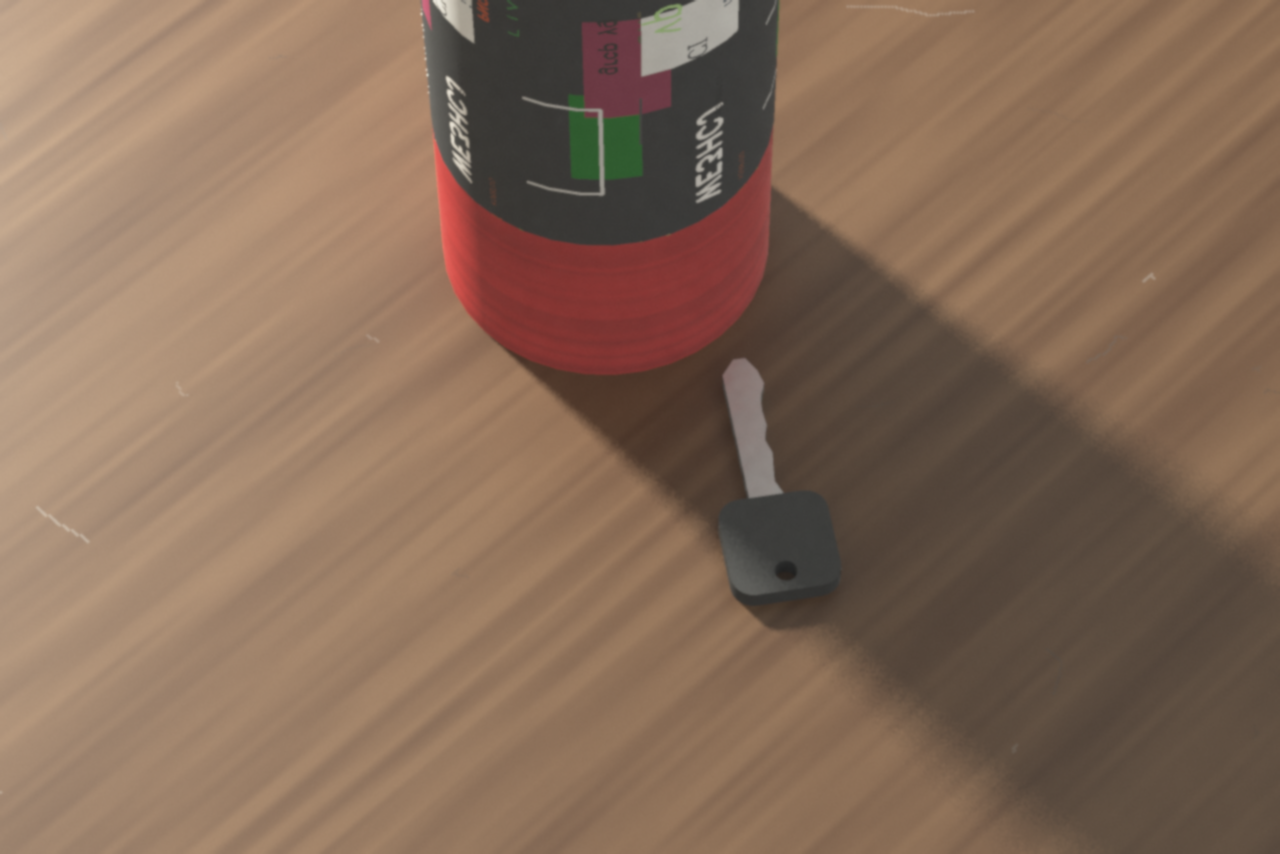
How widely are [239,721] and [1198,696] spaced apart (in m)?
0.163

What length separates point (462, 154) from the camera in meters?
0.599

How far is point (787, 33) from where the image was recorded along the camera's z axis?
2.224 feet

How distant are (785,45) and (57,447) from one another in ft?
0.523

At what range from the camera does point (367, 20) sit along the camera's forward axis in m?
0.680

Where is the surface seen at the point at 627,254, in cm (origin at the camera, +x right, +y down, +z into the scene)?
(-0.2, -3.0, 60.5)

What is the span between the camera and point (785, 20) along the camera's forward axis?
680mm

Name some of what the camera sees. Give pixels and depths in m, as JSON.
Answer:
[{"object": "key", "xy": [771, 514], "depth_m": 0.616}]

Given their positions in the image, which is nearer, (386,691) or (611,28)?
(611,28)

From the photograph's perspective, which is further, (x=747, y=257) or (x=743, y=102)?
(x=747, y=257)

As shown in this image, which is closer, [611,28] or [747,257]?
[611,28]

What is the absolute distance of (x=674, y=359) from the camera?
0.637 metres

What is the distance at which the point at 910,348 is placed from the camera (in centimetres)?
63.9

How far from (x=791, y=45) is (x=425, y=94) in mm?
71

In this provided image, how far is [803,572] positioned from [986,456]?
1.66 inches

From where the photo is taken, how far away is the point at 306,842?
1.924ft

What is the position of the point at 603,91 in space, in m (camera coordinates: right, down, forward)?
(-0.006, -0.054, 0.566)

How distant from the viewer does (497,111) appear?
579mm
